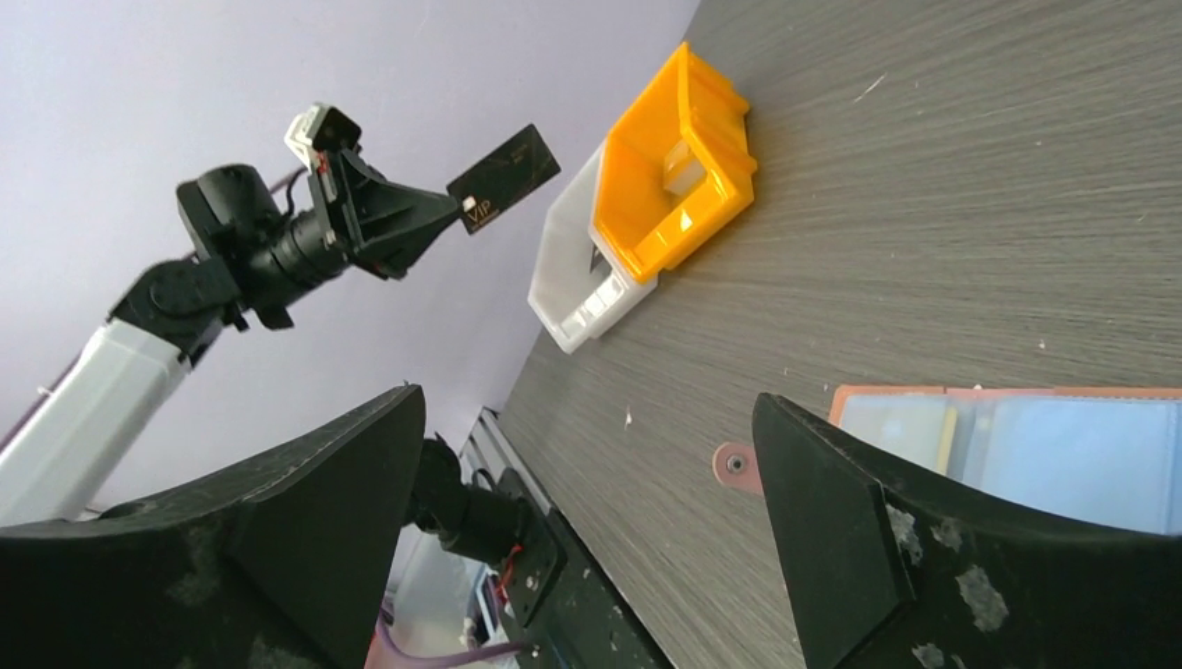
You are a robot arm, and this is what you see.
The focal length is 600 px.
[INFO] the dark credit card at column 510, row 173 distance from lens: 44.9 cm
